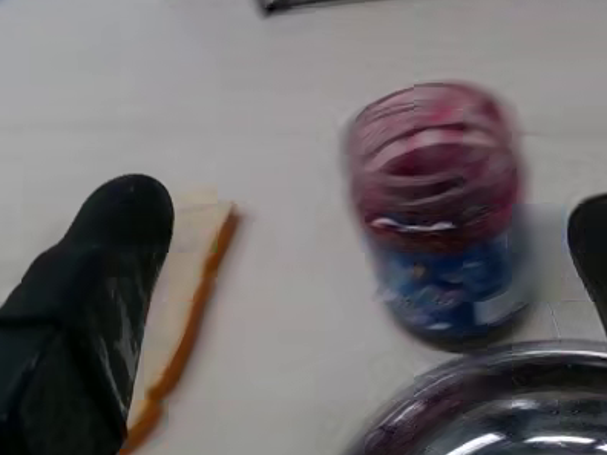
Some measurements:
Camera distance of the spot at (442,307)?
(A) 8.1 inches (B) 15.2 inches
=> A
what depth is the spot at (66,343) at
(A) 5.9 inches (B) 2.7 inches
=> B
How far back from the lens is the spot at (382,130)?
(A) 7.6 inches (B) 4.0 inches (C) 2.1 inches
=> A
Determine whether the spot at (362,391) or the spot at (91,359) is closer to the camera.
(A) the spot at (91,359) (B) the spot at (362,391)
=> A
